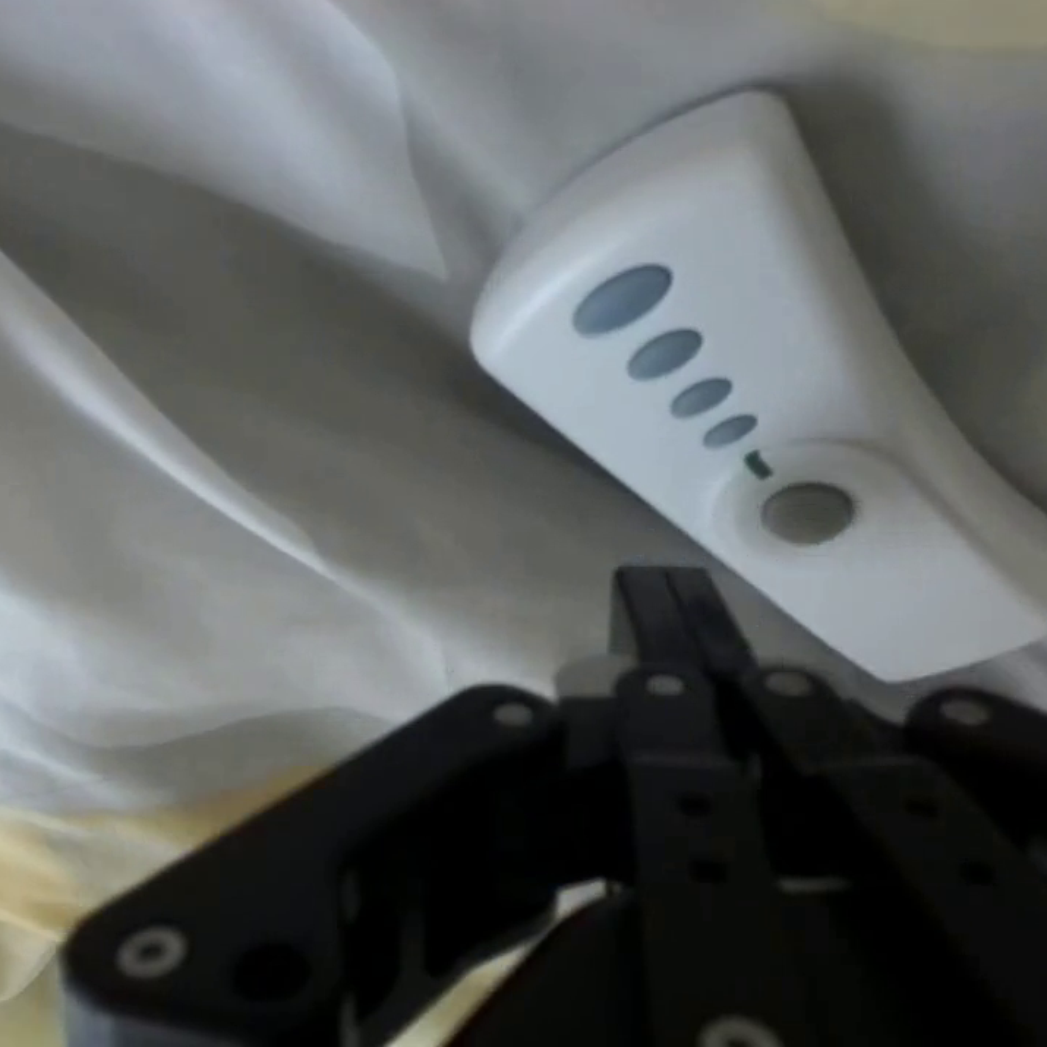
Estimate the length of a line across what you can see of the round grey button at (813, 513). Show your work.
Physical span ≈ 1.6 cm
Opposite edges: (762, 522), (854, 507)
Span in pixels = √((854 − 762)² + (522 − 507)²) = 93 px
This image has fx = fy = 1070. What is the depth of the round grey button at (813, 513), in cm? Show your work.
Depth = focal length × physical span ÷ span in pixels = 1070 × 1.6 ÷ 93 = 18.4 cm
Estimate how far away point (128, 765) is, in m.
0.220
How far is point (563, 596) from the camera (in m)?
0.208
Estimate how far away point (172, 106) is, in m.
0.173
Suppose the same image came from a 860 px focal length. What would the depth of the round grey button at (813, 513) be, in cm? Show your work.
Depth = focal length × physical span ÷ span in pixels = 860 × 1.6 ÷ 93 = 14.8 cm
